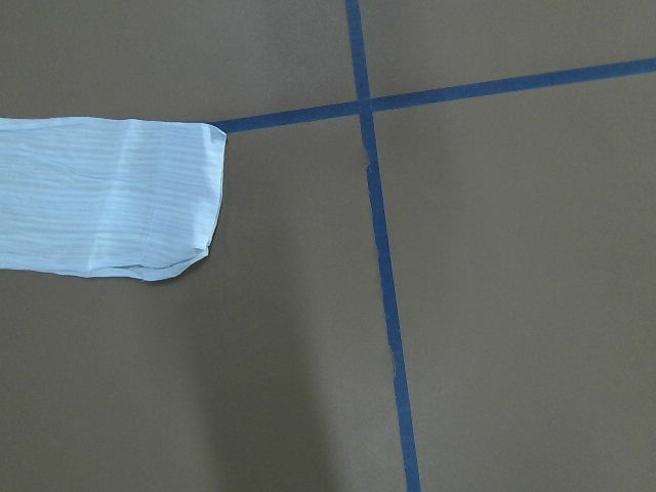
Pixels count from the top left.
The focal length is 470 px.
- What's the camera depth reading for the surface at column 638, row 142 in cm? Number only.
= 34.4
- From the surface at column 204, row 425, how far is the surface at column 170, row 93 in cm? Number only.
= 25.4
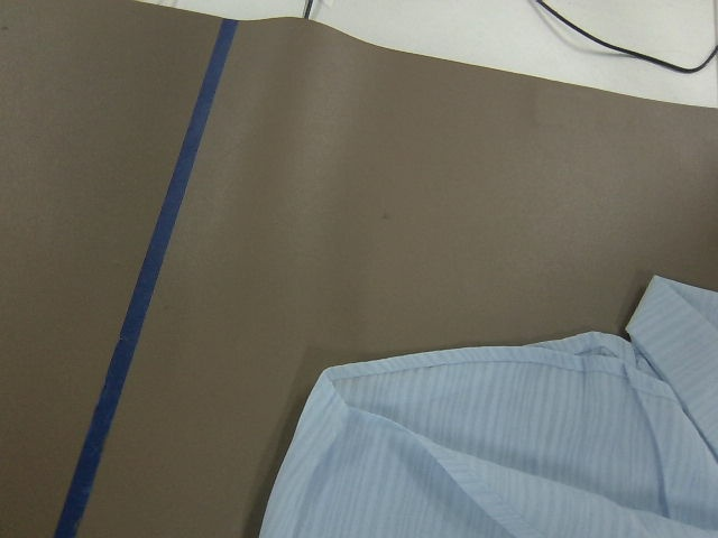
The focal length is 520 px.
- What's the camera depth reading for the surface at column 224, row 220 in cm? Number only.
= 29.3
- From the surface at column 224, row 220, how far is the surface at column 11, row 65 in cm? Number only.
= 16.8
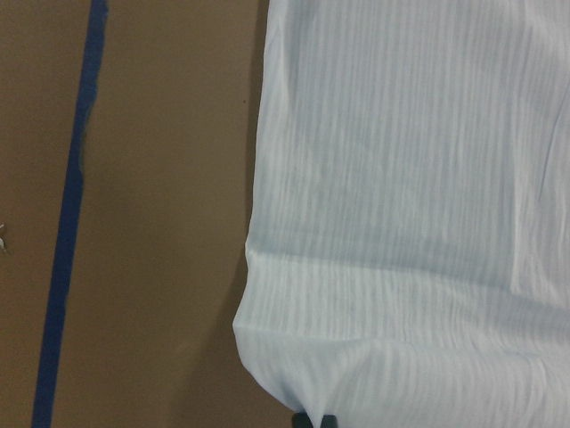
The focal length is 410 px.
- What's the camera depth reading for the surface at column 340, row 390 in cm? Number only.
= 18.7
- From the surface at column 322, row 146, how far is the surface at column 156, row 134 in cm? Number only.
= 9.0
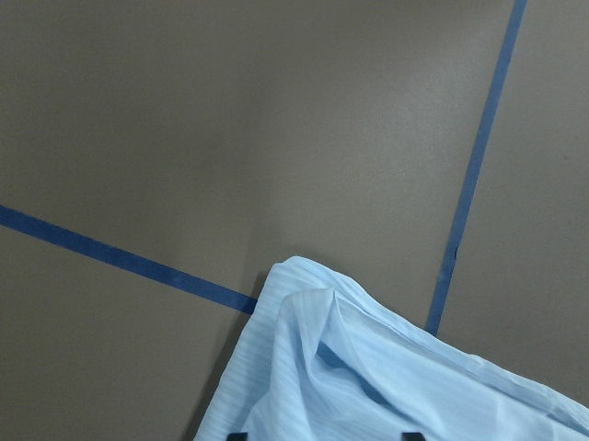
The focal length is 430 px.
- What's the camera depth reading for the surface at column 571, row 330 in cm? Number only.
= 31.0
- From the surface at column 306, row 261, how far is the surface at column 273, row 177 in cm? Number only.
= 5.7
